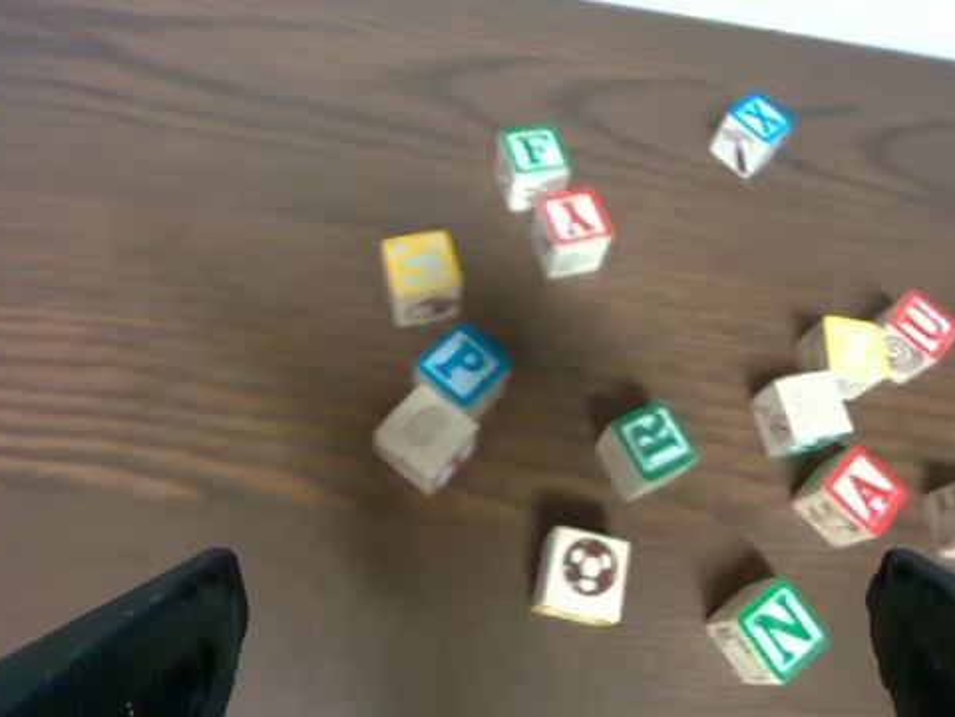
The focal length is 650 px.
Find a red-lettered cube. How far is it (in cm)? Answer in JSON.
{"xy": [572, 220], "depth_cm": 31.6}
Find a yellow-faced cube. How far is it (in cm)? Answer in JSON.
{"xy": [420, 261], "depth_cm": 29.1}
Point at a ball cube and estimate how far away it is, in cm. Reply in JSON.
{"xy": [583, 560], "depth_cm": 24.6}
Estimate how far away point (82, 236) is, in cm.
30.3
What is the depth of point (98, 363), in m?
0.278
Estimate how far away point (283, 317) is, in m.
0.302
